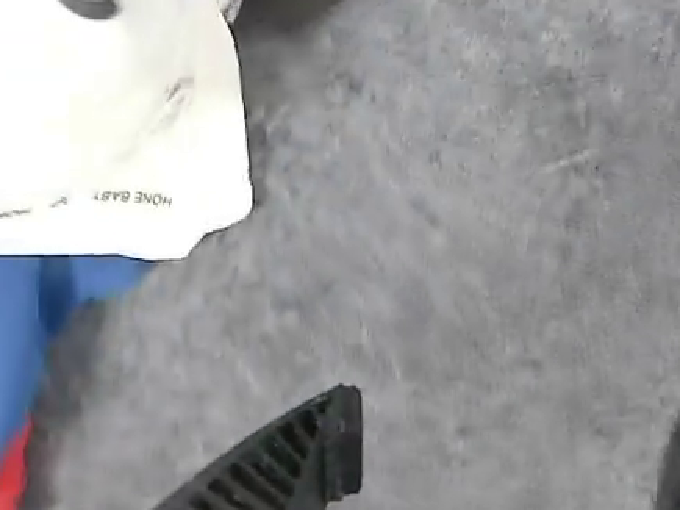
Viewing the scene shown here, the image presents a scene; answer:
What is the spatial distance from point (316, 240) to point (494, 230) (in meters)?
0.07

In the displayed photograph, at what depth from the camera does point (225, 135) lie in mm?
248

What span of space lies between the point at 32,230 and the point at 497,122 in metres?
0.16

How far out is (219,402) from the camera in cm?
26.7

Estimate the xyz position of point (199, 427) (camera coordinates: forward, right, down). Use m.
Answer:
(0.267, -0.052, 0.065)

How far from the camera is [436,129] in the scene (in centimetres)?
25.9

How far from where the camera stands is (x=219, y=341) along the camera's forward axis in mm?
265

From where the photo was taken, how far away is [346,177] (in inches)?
10.24

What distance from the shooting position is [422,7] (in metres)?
0.26

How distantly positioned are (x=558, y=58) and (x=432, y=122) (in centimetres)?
5.2

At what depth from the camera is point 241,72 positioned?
25.6 cm

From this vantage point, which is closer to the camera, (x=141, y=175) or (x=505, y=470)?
(x=141, y=175)

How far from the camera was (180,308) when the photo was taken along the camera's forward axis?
0.26m

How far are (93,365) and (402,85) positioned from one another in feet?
0.50

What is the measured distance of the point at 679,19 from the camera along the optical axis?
257mm

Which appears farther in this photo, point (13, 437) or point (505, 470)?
point (505, 470)

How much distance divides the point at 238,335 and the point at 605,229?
14.5 centimetres

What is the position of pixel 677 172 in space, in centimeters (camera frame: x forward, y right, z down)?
(26.2, 12.9, -3.2)

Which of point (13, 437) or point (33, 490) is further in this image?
point (33, 490)

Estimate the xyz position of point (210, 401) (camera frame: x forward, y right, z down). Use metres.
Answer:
(0.267, -0.048, 0.055)

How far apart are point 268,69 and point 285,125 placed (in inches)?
0.78
